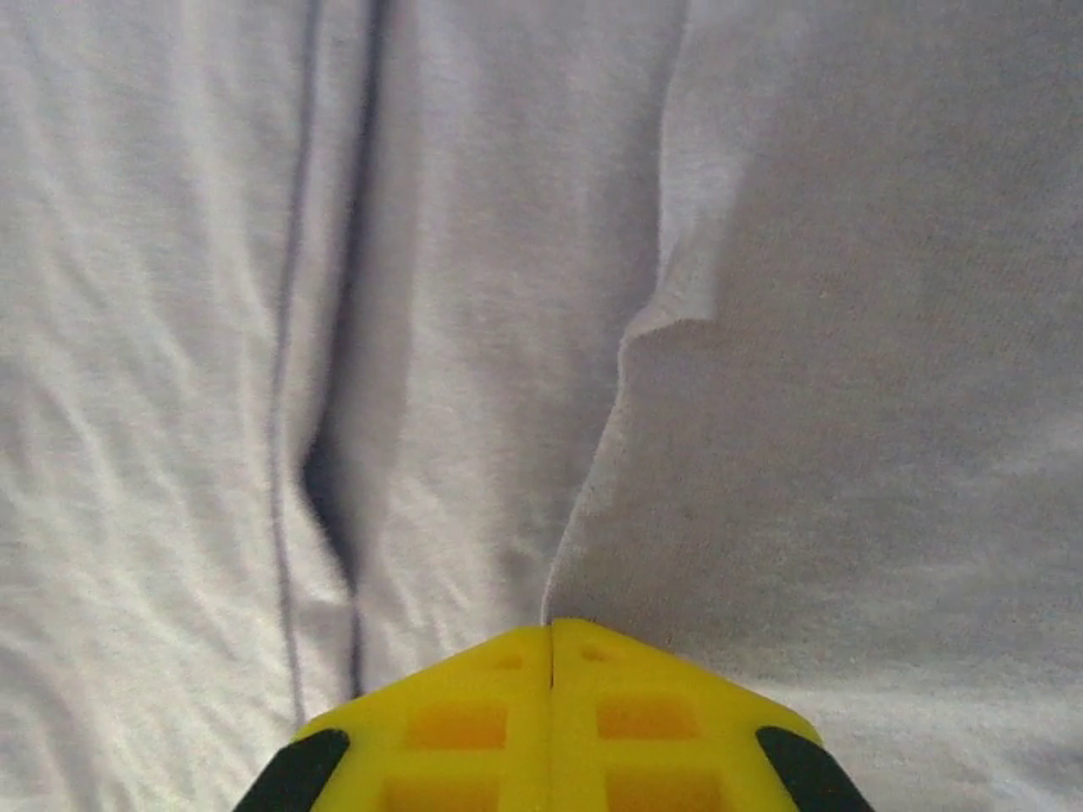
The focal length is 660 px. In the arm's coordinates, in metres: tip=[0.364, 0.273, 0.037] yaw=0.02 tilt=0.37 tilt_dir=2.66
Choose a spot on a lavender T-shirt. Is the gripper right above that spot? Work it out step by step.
Lavender T-shirt: pixel (814, 254)
Spot straight below the gripper: (573, 614)
Gap right in the image ≈ 0.031 m
Gap up in the image ≈ 0.054 m
Image right, in the arm's axes = (cos(yaw), sin(yaw)) = (cos(0.02), sin(0.02)) = (1.000, 0.020)
Image up, in the arm's axes = (-sin(yaw), cos(yaw)) = (-0.020, 1.000)
Move = gap right · image right + gap up · image up = 0.031 · (1.000, 0.020) + 0.054 · (-0.020, 1.000) = (0.030, 0.055) m
New position = tip + move = (0.364, 0.273) + (0.030, 0.055) = (0.394, 0.328) m
Length of the move = √(0.030² + 0.055²) = 0.063 m
Lined up (within 0.02 m)? 0.063 ≥ 0.02, so no
